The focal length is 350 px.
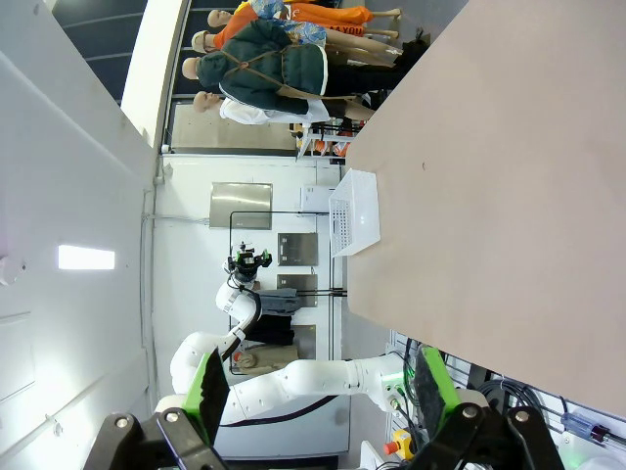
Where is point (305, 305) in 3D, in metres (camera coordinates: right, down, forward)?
(-0.100, 0.657, 4.150)

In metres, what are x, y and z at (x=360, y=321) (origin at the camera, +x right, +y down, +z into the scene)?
(0.473, 0.742, 3.575)

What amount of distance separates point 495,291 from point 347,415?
387.5 centimetres

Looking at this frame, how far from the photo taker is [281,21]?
6.370 ft

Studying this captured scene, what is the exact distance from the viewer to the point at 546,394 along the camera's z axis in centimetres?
48.1

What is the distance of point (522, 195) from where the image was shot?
0.407 meters

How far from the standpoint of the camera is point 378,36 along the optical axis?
2.739 meters

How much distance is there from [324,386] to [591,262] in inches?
31.71

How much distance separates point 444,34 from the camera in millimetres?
560

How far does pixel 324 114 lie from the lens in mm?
2377

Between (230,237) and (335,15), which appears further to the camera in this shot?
(230,237)

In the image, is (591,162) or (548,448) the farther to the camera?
(591,162)

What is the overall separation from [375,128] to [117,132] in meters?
2.547

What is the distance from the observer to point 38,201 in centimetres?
158.0

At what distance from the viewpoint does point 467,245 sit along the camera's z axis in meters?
0.541

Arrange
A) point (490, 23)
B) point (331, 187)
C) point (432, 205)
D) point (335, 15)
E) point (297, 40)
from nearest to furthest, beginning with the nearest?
1. point (490, 23)
2. point (432, 205)
3. point (297, 40)
4. point (335, 15)
5. point (331, 187)

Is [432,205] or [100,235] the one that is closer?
[432,205]

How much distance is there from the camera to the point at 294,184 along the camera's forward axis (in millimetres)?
4186

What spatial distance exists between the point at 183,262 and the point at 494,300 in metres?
3.869

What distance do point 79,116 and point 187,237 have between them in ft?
7.110

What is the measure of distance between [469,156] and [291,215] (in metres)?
3.647

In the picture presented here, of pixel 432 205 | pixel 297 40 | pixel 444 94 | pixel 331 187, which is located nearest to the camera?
pixel 444 94

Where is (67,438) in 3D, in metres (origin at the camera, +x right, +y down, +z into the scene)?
(-1.594, 1.223, 1.673)
